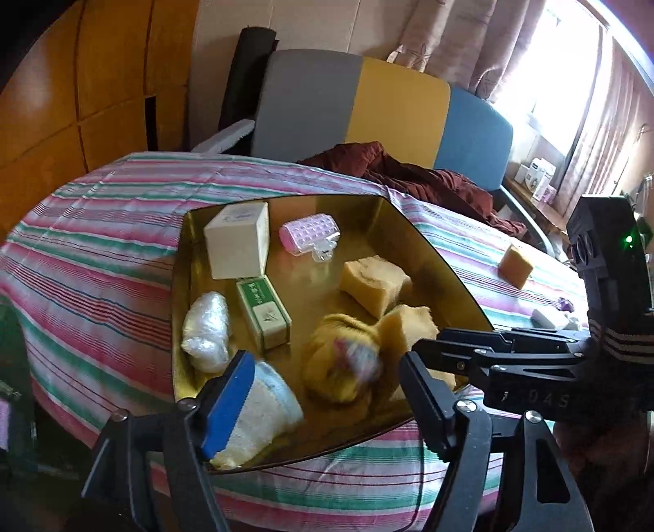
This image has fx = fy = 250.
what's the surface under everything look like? a striped, multicoloured cloth
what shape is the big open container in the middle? rectangular with rounded corners
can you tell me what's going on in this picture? black gripper jaws reach toward a shiny gold container holding small boxes, sponge-like blocks and rolled fabric, with a chair and curtains behind.
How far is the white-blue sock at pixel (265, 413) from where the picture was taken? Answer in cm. 14.3
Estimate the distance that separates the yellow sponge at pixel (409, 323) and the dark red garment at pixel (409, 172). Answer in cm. 55.5
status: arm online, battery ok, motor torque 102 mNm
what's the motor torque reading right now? the motor torque is reading 102 mNm.
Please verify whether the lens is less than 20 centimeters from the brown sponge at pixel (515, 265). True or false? False.
